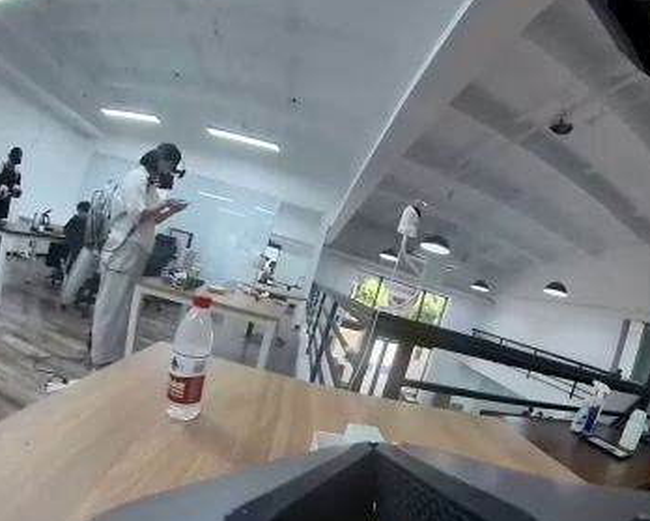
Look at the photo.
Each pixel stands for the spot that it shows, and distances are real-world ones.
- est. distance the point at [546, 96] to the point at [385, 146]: 2.1 meters
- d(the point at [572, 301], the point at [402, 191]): 4.2 meters
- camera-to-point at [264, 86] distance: 4.2 meters
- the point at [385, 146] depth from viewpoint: 2.0 meters
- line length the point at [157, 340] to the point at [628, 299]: 7.4 meters
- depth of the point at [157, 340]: 2.9 meters
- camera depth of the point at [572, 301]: 4.3 meters
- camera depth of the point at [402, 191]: 5.6 meters
